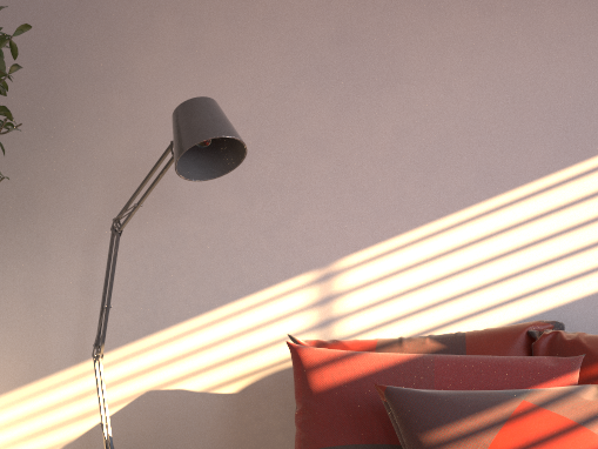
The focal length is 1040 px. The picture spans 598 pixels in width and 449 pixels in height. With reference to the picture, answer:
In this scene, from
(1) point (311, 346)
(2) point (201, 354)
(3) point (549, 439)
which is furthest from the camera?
(2) point (201, 354)

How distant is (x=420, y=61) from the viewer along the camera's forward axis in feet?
10.5

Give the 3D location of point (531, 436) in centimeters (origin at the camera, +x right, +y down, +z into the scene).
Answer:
(51, 47, 230)

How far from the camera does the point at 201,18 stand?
3.40 metres

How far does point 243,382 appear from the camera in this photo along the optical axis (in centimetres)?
329

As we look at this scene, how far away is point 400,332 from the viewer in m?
3.16

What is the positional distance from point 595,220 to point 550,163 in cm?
20

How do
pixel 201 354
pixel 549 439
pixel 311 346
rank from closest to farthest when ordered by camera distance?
pixel 549 439
pixel 311 346
pixel 201 354

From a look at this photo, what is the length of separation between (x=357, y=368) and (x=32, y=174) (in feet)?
4.97

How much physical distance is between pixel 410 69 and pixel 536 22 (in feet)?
1.22

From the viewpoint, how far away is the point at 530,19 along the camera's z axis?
3109 millimetres

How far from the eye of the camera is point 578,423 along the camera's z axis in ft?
7.76

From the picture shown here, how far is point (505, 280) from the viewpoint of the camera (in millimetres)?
3079

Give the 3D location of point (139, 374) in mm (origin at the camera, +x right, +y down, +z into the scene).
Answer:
(-529, 494, 3395)

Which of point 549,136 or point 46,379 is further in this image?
point 46,379

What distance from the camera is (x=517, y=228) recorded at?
3.08m

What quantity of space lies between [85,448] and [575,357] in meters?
1.67

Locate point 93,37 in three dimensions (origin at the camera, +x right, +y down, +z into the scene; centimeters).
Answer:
(-68, -62, 351)

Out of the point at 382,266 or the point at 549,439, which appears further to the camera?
the point at 382,266

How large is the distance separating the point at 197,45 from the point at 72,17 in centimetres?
47

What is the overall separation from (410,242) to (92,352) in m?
1.13

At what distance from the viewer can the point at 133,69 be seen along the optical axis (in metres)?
3.46
